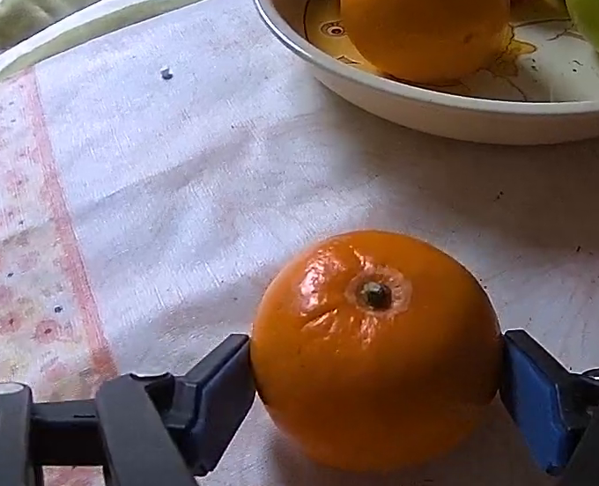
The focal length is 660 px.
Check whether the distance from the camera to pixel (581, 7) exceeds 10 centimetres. Yes
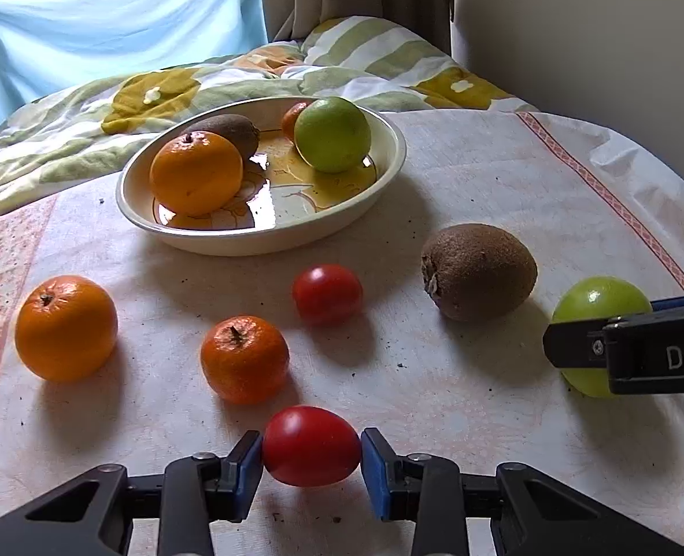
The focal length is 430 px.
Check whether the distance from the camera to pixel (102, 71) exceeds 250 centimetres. No
